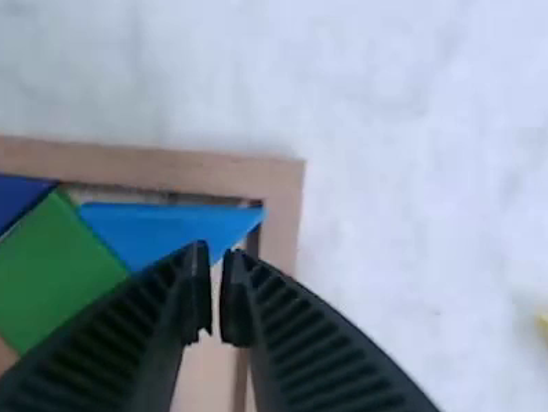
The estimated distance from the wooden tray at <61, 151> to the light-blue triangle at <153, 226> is 30mm.
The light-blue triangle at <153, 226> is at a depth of 153mm.
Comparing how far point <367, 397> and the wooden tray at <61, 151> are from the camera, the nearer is point <367, 397>.
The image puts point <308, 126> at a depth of 158mm.
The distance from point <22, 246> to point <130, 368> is 73mm.
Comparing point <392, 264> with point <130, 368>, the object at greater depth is point <392, 264>.
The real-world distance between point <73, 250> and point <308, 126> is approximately 67mm.
